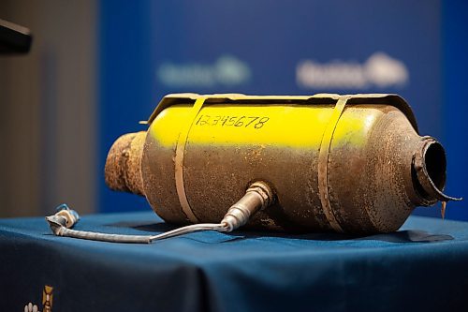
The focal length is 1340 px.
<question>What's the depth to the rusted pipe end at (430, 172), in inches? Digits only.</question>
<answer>48.5</answer>
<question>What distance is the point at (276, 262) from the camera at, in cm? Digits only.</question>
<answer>103.3</answer>
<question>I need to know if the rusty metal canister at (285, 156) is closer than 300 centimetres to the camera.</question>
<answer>Yes</answer>
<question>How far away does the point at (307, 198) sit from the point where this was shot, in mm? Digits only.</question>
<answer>1171</answer>
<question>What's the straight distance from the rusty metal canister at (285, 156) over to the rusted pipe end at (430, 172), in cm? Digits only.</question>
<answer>14.5</answer>
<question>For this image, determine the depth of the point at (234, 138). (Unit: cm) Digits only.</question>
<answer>121.4</answer>
